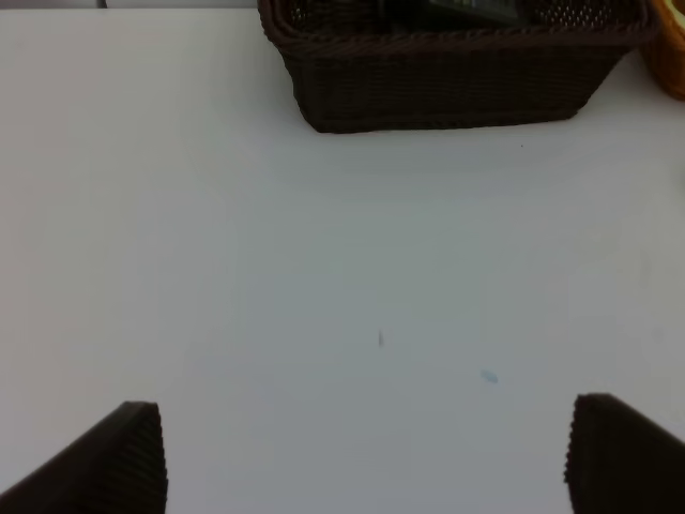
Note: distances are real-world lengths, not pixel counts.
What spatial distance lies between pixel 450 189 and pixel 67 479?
1.460ft

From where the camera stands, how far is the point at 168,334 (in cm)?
41.9

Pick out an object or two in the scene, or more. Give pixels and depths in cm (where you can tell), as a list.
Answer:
- orange basket [671, 63]
- dark basket [450, 76]: 49.1 cm

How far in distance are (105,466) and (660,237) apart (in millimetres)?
485

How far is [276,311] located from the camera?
1.425 ft

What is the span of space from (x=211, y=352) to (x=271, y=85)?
0.259 meters

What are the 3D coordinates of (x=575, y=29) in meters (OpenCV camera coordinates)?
(0.163, -0.167, 0.472)

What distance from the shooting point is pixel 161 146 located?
51.4cm

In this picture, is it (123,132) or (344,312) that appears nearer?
(344,312)

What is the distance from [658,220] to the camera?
0.504 metres

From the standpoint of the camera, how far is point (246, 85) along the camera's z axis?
56.1 cm

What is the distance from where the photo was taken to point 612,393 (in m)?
0.415

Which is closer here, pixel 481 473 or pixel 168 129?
pixel 481 473

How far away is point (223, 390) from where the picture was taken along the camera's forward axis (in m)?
0.399

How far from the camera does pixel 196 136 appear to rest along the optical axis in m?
0.523

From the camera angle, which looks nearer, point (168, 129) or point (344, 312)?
point (344, 312)

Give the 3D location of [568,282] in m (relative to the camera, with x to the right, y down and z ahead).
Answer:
(0.157, 0.015, 0.464)

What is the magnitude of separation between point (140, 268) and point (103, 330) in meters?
0.051
